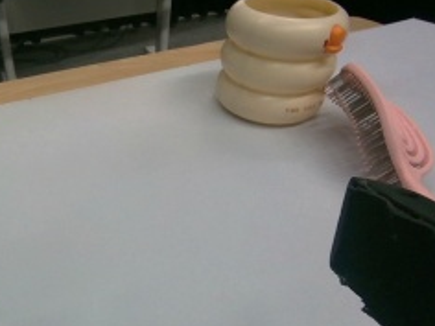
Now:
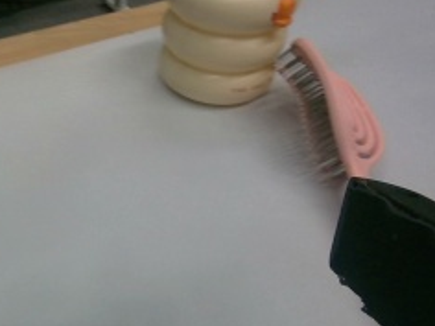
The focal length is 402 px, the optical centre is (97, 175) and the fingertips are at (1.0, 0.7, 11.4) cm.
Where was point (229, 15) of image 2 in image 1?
[285, 41]
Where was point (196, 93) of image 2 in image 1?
[251, 113]
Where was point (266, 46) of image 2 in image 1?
[318, 71]
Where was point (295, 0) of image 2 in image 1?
[345, 31]
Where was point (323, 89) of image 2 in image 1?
[374, 106]
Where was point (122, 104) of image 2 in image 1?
[182, 121]
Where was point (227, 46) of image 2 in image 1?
[282, 70]
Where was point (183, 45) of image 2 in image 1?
[240, 69]
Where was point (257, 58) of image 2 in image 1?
[309, 81]
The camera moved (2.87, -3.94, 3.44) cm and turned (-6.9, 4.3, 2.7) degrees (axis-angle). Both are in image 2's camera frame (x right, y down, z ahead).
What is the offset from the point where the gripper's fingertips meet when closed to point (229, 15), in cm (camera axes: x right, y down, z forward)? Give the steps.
In image 1: (285, 41)
Lens distortion: small
Without the rotation = (285, 41) rotated by (6.9, -4.3, -2.7) degrees = (250, -18)
Shift in y = -18 - 15 = -33 px
Pixels from centre = -18 - 175 = -193 px
Depth = (focal length * move down - pixels from centre * move ahead) / shift = (402 * (-3.94) - (-193) * 3.44) / (-33) = (-1583.88 - (-663.92)) / (-33) = -919.96 / (-33) = 27.9 cm
Right of the camera: about 9.2 cm
Down from the camera: about -11.2 cm
Offset = (right, down, depth) - fingertips = (9.2, -11.2, 27.9) - (1.0, 0.7, 11.4) = (8.2, -11.9, 16.5) cm
Between the fingers? no
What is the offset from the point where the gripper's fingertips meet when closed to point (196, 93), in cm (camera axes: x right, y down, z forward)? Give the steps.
In image 1: (251, 113)
Lens distortion: small
Without the rotation = (251, 113) rotated by (6.9, -4.3, -2.7) degrees = (217, 58)
Shift in y = 58 - 93 = -35 px
Pixels from centre = 58 - 175 = -117 px
Depth = (focal length * move down - pixels from centre * move ahead) / shift = (402 * (-3.94) - (-117) * 3.44) / (-35) = (-1583.88 - (-402.48)) / (-35) = -1181.4 / (-35) = 33.8 cm
Right of the camera = (x - centre x) * depth / focal length = (196 - 97) * 33.8 / 402 = 8.3 cm
Down from the camera = (y - centre y) * depth / focal length = (93 - 175) * 33.8 / 402 = -6.9 cm
Offset = (right, down, depth) - fingertips = (8.3, -6.9, 33.8) - (1.0, 0.7, 11.4) = (7.3, -7.6, 22.4) cm
Between the fingers? no
